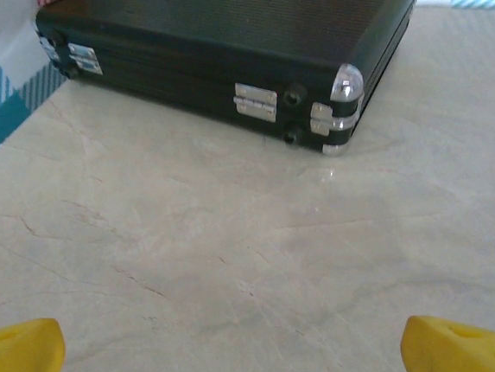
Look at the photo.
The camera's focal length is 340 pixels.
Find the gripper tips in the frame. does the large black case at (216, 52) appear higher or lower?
higher
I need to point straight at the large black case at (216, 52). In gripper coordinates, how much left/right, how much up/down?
left: 1 cm, up: 7 cm
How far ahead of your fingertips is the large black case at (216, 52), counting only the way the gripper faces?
around 19 cm
